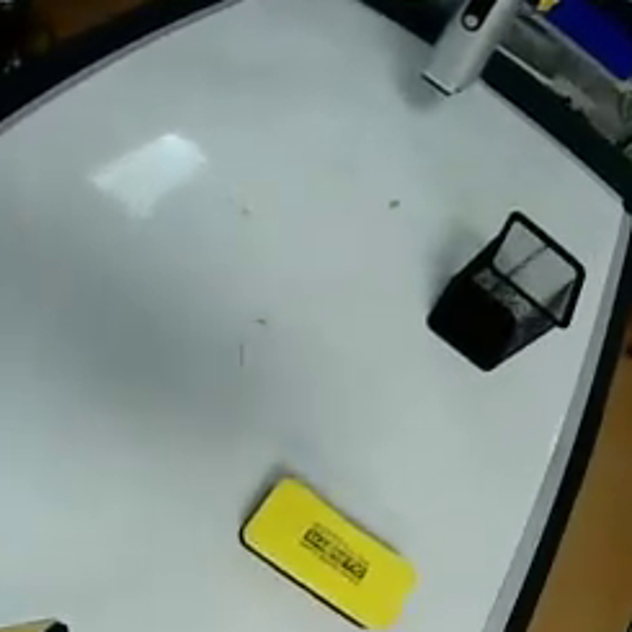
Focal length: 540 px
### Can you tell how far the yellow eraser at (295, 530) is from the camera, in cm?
The depth is 32.4 centimetres.

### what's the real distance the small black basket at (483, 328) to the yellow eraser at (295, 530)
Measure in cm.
23.9 centimetres or so.

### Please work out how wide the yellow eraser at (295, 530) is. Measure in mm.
The yellow eraser at (295, 530): about 51 millimetres.

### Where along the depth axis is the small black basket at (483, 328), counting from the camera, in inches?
It's roughly 17.9 inches from the lens.

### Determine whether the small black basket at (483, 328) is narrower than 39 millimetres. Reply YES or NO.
NO

